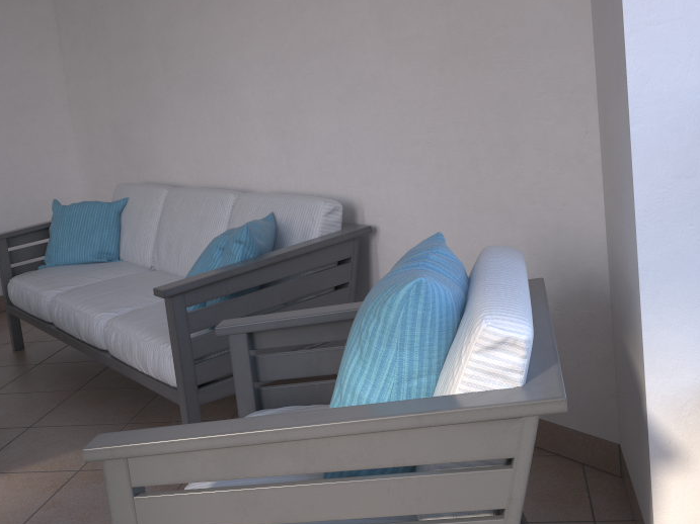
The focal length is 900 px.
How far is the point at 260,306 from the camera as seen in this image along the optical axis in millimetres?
2957

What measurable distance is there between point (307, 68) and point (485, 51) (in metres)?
0.96

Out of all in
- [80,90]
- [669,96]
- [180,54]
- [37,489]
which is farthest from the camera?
[80,90]

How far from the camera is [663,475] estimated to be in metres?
1.88

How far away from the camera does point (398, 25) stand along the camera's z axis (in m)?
2.88

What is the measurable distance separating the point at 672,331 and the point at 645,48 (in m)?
0.57

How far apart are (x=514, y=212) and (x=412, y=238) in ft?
1.64

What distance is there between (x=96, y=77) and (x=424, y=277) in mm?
4087

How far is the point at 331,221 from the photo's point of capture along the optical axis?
3.15 m

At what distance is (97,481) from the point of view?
9.44ft

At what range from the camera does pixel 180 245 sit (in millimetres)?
3894

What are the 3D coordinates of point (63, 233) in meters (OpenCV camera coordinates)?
(-1.42, -0.14, 4.46)

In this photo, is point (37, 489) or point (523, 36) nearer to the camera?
point (523, 36)

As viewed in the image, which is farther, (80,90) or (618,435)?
(80,90)

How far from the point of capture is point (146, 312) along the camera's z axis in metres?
3.29

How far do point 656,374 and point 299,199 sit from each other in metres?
1.68

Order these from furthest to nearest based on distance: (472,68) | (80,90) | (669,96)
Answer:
(80,90), (472,68), (669,96)

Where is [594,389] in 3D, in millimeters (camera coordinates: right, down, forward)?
(681, 356, 2527)

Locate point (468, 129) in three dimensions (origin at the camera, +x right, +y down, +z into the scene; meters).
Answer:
(0.36, -0.40, 2.72)

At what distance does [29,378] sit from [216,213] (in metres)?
1.19

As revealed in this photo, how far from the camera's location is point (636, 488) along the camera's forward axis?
217 cm

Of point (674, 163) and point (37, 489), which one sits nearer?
point (674, 163)

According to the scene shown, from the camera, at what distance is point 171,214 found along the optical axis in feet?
13.3
